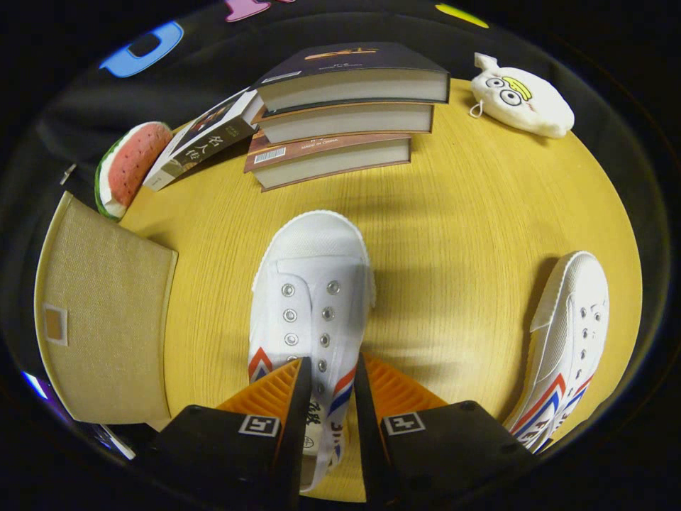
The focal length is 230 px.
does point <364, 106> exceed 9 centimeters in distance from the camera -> Yes
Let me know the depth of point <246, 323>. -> About 20.0 centimeters
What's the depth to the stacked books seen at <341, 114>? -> About 17.7 centimeters
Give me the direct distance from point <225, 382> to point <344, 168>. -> About 28.7 centimeters
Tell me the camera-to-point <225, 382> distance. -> About 18.1 centimeters
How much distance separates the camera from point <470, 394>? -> About 13.3 centimeters
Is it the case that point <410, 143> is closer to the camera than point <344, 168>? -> Yes
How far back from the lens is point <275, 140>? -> About 21.4 centimeters
